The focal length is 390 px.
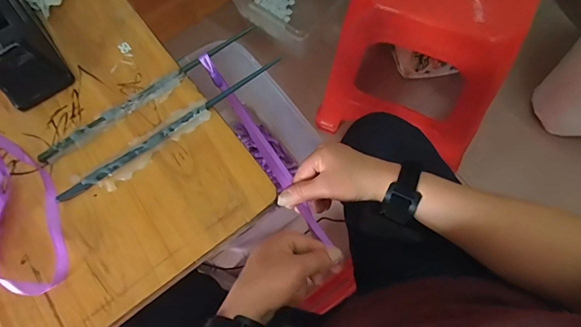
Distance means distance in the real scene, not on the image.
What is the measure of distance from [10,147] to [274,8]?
1099 mm

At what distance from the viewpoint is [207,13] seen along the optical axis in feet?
4.335

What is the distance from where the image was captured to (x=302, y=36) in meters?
1.151

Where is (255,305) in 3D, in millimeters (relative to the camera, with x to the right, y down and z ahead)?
(-33, 133, 370)

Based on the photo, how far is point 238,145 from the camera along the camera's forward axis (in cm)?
36.3

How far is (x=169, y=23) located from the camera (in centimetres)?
127.7

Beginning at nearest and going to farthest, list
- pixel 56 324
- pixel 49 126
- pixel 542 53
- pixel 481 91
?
1. pixel 56 324
2. pixel 49 126
3. pixel 481 91
4. pixel 542 53

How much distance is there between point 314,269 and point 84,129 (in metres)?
0.260

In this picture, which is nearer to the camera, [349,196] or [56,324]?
[56,324]

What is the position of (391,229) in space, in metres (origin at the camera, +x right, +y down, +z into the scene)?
(0.116, 0.076, 0.452)

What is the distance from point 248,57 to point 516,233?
767 millimetres

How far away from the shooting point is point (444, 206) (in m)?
0.411

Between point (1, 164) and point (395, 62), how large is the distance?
1.100 meters

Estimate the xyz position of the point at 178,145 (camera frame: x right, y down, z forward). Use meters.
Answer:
(-0.104, -0.016, 0.366)

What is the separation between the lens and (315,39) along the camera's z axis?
4.216 ft

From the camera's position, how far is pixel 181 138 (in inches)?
14.52

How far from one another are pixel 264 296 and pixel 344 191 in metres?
0.143

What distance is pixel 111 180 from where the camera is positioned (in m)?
0.352

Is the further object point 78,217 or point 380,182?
point 380,182

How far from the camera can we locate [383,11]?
0.711 meters

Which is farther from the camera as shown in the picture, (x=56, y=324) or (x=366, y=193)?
(x=366, y=193)

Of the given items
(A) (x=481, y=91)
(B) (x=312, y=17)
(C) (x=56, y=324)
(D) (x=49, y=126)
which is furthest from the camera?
(B) (x=312, y=17)

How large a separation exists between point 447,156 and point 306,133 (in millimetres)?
357
